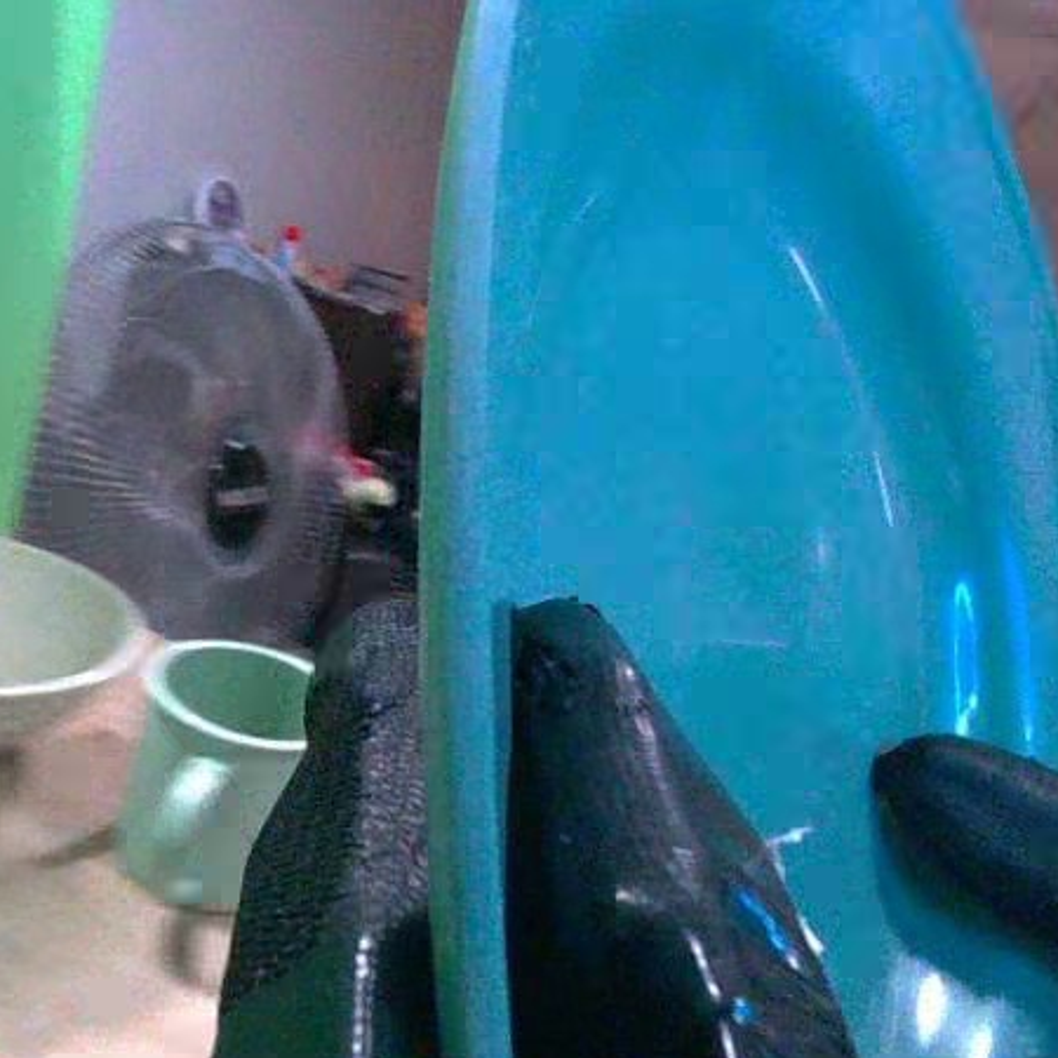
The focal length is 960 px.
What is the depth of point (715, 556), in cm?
13.4
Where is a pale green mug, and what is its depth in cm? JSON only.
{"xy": [189, 856], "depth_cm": 36.0}
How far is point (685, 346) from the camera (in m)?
0.131
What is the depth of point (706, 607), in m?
0.131
